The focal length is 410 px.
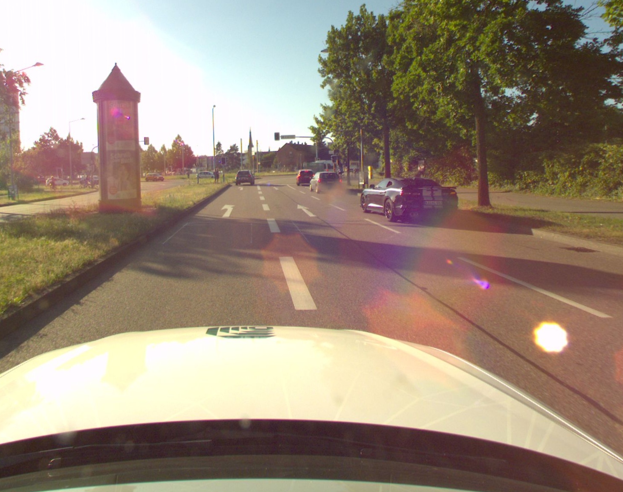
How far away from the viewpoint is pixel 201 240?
9.27m

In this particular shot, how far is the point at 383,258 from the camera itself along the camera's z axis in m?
7.69

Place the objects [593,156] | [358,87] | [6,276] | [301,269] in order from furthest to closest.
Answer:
[358,87] → [593,156] → [301,269] → [6,276]

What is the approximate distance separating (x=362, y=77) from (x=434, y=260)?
17308 mm

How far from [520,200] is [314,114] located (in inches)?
715

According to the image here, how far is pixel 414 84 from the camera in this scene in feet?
53.8

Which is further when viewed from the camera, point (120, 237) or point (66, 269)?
point (120, 237)

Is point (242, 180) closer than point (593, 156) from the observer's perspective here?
No

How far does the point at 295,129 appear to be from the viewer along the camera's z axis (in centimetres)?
4901

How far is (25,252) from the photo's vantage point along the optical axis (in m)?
6.44

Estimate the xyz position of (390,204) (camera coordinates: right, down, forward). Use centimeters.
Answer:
(227, -128, 1300)

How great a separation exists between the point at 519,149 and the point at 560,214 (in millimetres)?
10437

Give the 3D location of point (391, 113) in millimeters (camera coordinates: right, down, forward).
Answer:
(4741, -8006, 25365)

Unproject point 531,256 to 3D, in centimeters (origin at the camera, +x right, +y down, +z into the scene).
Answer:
(373, 10, 818)

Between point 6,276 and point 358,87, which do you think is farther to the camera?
point 358,87

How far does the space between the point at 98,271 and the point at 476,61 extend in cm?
1324

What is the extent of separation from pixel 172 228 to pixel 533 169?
1767 centimetres

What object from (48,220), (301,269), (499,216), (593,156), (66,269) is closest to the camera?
(66,269)

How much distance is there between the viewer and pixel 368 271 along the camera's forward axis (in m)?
6.70

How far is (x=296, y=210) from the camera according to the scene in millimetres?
16469

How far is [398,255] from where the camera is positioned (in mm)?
7960

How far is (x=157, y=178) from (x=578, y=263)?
68.6 metres

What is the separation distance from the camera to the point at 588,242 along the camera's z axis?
9500mm
